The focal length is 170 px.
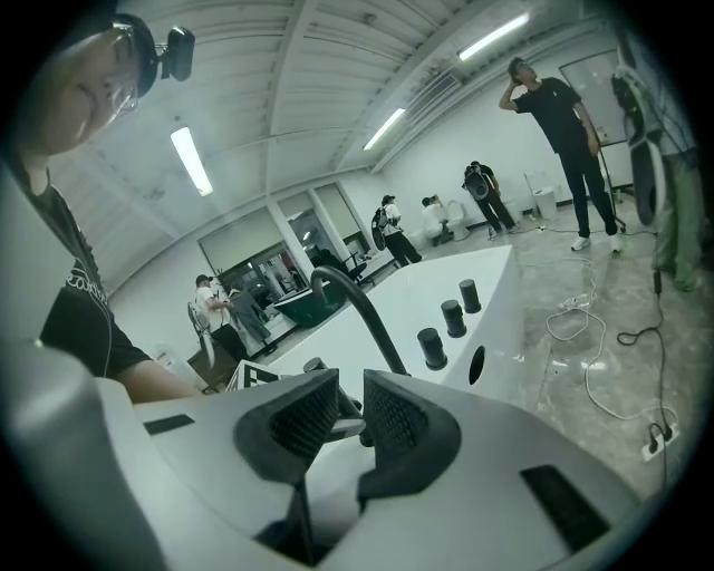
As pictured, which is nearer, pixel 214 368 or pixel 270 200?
pixel 214 368

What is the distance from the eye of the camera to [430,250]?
11.649ft

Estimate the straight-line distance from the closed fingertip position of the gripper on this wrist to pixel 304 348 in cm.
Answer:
79.9

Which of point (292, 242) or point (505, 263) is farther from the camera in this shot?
point (292, 242)

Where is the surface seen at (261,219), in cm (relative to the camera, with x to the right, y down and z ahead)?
(-187.0, -136.0, 297.7)

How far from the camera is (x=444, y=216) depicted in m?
3.335

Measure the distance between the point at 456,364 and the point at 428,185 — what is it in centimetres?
422.8

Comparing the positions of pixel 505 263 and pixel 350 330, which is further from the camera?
pixel 350 330

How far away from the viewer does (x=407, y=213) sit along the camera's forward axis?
4243 mm

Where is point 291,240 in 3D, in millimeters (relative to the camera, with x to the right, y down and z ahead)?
(-1281, -944, 3208)

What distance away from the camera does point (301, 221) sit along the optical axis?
3.427 meters

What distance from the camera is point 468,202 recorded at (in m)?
2.944

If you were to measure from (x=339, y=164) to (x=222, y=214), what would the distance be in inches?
100.38

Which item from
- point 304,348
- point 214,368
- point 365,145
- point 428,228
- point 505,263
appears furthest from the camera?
point 428,228

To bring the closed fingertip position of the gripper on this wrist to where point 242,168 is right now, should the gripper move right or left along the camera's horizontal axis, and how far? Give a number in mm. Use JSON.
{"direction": "left", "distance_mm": 1707}

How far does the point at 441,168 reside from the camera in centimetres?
293.4

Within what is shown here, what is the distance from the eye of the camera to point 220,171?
1.702 m

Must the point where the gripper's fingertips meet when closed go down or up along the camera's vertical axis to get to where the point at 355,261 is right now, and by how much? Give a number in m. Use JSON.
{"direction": "up", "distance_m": 0.598}

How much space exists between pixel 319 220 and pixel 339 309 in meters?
2.060

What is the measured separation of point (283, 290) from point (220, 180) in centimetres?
226.0

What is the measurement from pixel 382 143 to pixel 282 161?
7.445ft

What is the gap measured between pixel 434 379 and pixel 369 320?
0.203 m

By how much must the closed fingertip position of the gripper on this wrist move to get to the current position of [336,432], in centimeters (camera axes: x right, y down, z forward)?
(-1.9, 14.4, 8.0)

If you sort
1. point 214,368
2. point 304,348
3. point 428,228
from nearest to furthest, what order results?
point 304,348, point 214,368, point 428,228

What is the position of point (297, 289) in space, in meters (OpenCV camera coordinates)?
(-1.214, 0.047, 3.413)

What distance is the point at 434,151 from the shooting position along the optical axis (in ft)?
9.134

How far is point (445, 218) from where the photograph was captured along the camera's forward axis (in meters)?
3.322
